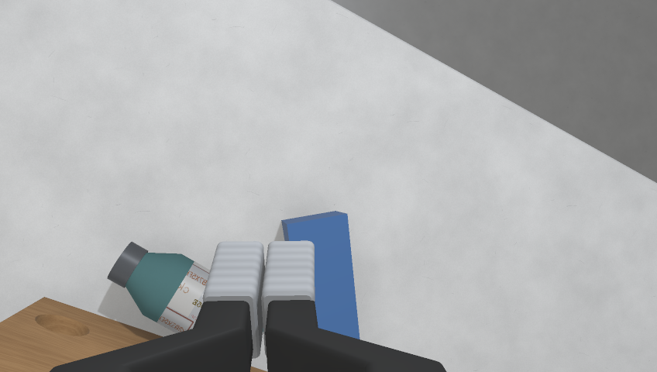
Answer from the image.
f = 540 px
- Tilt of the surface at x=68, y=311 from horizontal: 90 deg
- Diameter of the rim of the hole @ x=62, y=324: 0.034 m
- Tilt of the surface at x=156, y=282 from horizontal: 29 deg
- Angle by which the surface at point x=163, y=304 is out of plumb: 75 deg
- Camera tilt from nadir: 10 deg
